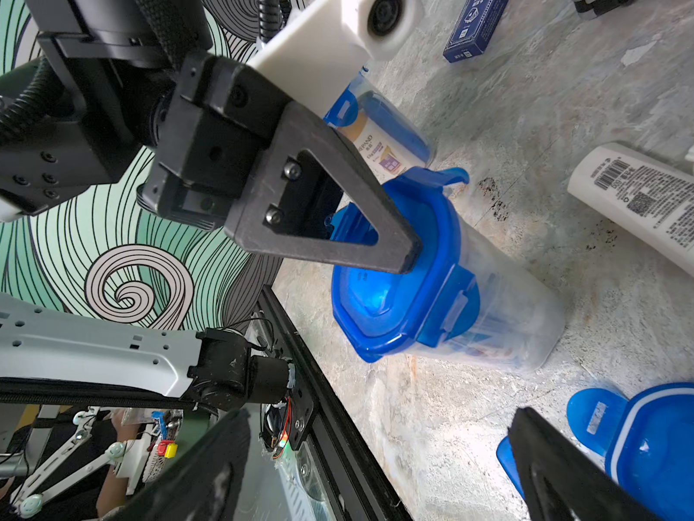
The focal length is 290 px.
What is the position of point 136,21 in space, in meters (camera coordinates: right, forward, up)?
(-0.099, 0.148, 0.106)

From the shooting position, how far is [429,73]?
1.454 ft

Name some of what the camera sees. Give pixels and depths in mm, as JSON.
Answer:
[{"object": "loose blue lid", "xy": [693, 450], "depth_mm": 128}]

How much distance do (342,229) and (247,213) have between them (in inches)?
1.85

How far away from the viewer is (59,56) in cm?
15.3

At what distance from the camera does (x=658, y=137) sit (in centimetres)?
18.1

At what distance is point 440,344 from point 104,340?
366 mm

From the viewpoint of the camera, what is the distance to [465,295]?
0.126 metres

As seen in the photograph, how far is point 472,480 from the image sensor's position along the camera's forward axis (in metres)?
0.212

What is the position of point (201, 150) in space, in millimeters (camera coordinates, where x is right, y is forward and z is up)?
(-57, 123, 41)

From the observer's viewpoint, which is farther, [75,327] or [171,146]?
[75,327]

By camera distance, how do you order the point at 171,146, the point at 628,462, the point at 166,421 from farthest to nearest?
the point at 166,421 → the point at 628,462 → the point at 171,146

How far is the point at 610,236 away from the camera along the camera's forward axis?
187 millimetres

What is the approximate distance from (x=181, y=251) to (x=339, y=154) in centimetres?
63.6

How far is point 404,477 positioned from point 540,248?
22.2 cm

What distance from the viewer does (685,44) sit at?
18.4 cm

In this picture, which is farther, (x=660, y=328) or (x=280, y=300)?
(x=280, y=300)

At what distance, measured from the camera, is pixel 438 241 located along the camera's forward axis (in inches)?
4.76
